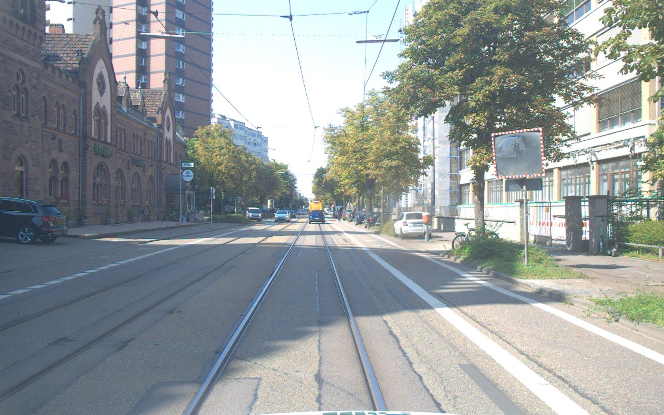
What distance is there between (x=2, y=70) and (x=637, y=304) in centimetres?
2767

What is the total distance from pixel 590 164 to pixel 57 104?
33247 mm

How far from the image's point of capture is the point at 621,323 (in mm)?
8054

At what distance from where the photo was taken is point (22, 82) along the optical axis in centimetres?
2789

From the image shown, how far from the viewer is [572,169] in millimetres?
40797

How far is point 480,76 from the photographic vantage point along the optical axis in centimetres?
1813

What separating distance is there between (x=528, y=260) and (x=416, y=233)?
49.8ft

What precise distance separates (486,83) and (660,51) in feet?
34.9

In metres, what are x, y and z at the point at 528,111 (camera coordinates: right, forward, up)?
(6.83, 19.97, 3.14)

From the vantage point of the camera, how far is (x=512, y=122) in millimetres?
19903

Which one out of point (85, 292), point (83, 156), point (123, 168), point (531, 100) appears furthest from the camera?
point (123, 168)

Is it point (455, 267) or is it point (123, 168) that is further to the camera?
point (123, 168)

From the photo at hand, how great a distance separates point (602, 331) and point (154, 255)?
14.4 meters

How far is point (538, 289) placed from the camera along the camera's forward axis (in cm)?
1126

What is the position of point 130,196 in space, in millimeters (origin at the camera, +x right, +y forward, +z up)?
(-16354, 44193, 563)

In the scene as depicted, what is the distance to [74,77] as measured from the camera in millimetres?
33937

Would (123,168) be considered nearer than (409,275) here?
No

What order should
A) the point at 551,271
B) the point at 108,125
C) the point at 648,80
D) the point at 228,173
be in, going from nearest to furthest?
the point at 648,80, the point at 551,271, the point at 108,125, the point at 228,173

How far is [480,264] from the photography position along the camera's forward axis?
51.7 feet

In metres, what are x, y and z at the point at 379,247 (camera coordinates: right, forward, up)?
(1.76, 23.17, -1.70)

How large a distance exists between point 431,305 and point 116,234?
956 inches

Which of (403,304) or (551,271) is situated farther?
(551,271)

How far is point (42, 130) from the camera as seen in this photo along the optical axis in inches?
1144
